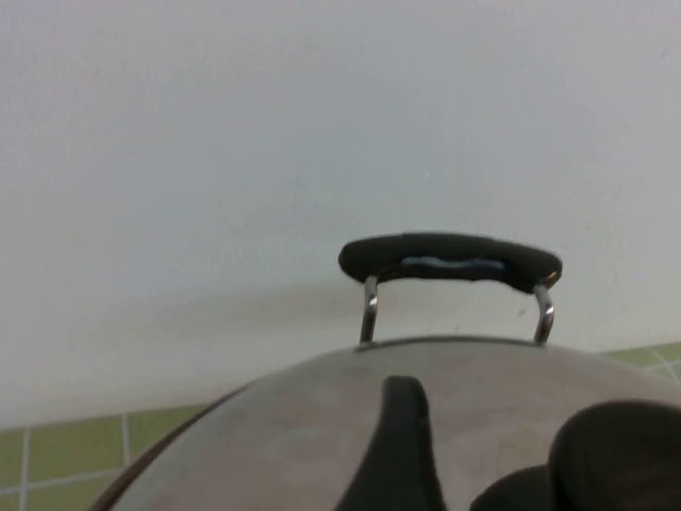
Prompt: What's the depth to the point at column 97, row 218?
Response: roughly 0.305 m

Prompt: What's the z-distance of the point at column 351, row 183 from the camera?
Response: roughly 0.317 m

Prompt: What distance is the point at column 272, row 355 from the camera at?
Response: roughly 0.370 m

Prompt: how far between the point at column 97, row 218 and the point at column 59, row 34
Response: roughly 0.084 m

